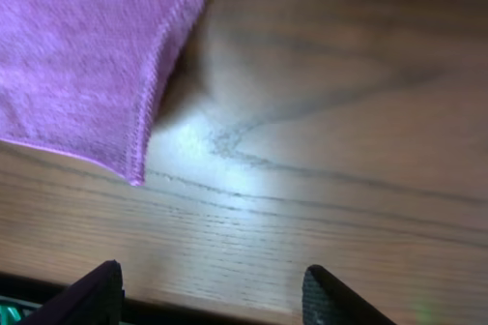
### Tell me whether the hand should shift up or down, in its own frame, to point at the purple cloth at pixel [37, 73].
up

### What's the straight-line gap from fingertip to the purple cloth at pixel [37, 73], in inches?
6.4 inches

